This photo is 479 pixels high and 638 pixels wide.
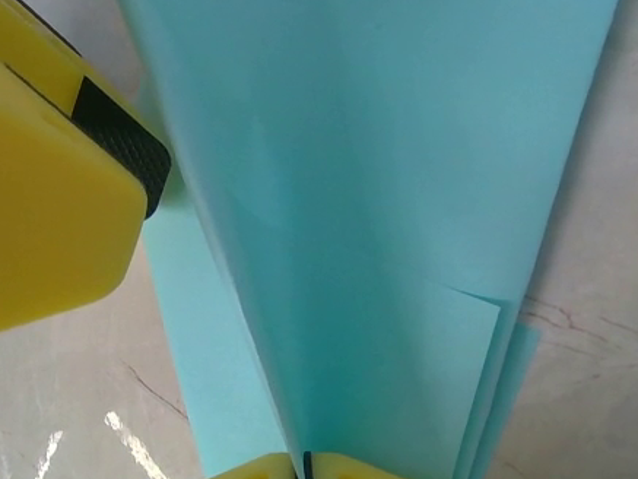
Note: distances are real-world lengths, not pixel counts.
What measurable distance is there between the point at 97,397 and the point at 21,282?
8.1 centimetres

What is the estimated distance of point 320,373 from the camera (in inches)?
3.73

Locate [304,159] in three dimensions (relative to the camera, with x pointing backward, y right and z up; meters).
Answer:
(-0.100, -0.003, 0.014)

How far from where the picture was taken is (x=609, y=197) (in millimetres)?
74

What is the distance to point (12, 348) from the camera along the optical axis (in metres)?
0.154

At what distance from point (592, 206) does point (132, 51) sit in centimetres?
10.5

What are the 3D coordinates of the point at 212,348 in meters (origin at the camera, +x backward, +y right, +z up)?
(-0.110, -0.021, -0.021)

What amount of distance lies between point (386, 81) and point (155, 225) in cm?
5.9

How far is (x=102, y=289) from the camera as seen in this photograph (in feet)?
0.232

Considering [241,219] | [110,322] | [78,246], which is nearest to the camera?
[78,246]

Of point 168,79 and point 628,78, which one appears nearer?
point 628,78

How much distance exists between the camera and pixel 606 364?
0.072m

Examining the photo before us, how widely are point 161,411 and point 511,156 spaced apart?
0.085 m

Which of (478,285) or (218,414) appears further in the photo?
(218,414)

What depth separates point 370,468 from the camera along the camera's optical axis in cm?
8.1

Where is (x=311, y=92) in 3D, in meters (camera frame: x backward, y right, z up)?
(-0.101, -0.001, 0.025)

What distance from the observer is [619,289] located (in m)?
0.072

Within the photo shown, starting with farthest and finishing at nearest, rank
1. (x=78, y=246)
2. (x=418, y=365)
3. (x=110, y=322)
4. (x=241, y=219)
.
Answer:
(x=110, y=322) → (x=241, y=219) → (x=418, y=365) → (x=78, y=246)

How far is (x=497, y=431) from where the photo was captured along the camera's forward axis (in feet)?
0.259

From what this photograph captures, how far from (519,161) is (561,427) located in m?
0.036

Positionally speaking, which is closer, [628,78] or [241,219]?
[628,78]

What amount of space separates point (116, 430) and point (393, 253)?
0.079 metres

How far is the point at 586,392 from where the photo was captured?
73 mm
